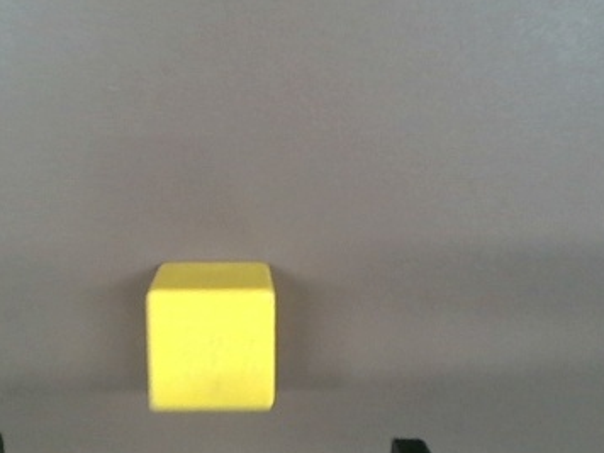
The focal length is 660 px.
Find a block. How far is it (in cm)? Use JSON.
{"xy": [211, 335], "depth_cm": 25.5}
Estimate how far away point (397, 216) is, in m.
0.297
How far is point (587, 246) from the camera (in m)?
0.300
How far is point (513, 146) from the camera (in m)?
0.292
